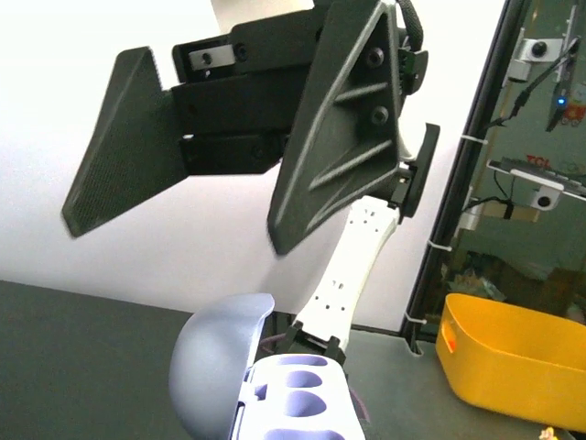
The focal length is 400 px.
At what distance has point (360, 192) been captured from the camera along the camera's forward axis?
0.149 metres

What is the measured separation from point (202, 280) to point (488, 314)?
0.568 meters

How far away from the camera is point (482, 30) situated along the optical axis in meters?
0.671

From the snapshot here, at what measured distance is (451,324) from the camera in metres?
0.695

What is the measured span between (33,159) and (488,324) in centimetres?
91.0

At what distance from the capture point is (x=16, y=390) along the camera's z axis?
493 millimetres

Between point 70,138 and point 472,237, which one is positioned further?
point 472,237

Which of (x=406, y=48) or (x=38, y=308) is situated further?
(x=38, y=308)

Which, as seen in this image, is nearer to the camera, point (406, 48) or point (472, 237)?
point (406, 48)

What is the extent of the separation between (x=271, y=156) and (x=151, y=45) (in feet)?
1.905

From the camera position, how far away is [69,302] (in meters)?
0.697

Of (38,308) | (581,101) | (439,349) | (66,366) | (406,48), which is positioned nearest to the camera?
(406,48)

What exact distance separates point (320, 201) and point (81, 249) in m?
0.748

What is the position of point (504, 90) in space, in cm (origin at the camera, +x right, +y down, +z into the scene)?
(37.7, -23.0, 70.2)

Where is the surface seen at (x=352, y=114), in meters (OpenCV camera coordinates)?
(0.023, -0.041, 0.153)

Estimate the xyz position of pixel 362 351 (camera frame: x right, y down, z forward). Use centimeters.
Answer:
(12.9, 24.5, 74.0)

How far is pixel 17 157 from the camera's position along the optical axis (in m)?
0.708

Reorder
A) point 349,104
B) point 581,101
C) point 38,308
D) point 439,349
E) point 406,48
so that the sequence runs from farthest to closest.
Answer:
point 581,101, point 439,349, point 38,308, point 406,48, point 349,104

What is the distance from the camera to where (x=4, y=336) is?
580 mm

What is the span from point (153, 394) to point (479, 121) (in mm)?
679

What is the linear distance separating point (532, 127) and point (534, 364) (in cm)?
241.8

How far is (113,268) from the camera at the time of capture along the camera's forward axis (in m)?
0.768

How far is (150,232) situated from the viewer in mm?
752
